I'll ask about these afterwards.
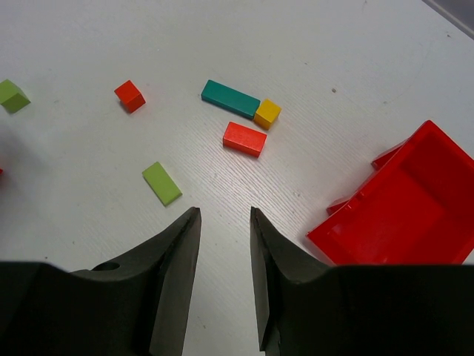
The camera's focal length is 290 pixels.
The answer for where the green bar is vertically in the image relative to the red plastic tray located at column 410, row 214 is up.
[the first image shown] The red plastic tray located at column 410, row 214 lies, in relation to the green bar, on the right side of it in the image.
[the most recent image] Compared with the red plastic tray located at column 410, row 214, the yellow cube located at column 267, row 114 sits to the left in the photo.
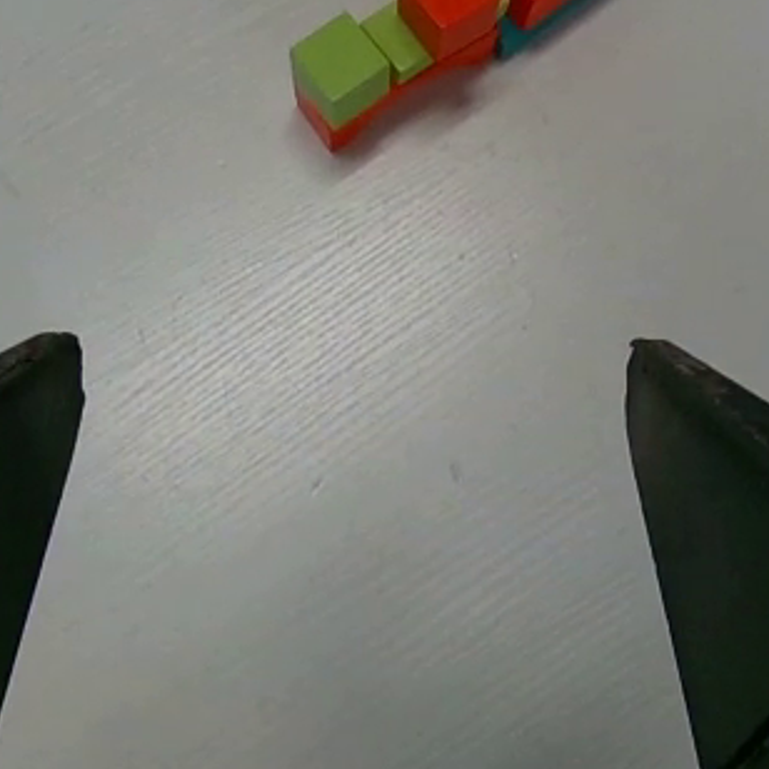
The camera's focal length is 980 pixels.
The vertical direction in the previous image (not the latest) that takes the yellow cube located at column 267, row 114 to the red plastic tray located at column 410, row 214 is down.
